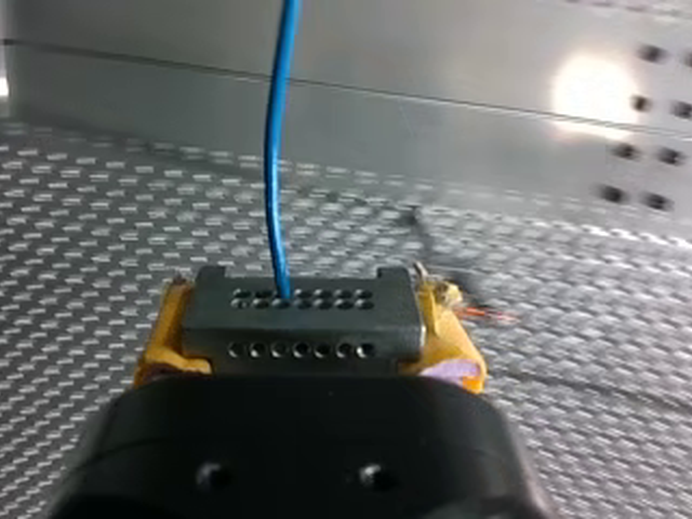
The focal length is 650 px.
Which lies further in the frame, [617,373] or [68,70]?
[617,373]

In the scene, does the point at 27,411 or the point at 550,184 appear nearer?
the point at 550,184

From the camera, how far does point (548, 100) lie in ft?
1.403

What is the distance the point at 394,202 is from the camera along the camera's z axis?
0.450 meters

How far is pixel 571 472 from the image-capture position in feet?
1.748

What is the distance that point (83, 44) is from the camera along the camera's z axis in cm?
40.8

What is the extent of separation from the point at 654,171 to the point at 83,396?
0.450 metres

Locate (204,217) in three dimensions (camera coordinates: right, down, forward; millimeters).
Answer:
(-100, -30, 452)

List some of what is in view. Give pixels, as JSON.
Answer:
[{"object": "blue cable", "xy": [277, 139]}, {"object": "dark connector", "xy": [303, 314]}]

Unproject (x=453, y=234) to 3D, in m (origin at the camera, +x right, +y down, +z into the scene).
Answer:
(0.075, -0.017, 0.459)

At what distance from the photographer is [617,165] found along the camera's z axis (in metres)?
0.444

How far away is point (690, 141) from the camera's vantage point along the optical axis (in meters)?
0.438

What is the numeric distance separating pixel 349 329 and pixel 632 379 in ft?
1.465

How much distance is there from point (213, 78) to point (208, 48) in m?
0.019

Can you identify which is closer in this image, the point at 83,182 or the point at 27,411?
the point at 83,182

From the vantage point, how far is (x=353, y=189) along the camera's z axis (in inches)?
17.58

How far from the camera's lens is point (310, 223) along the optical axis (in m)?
0.455

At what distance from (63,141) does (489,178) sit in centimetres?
29.0
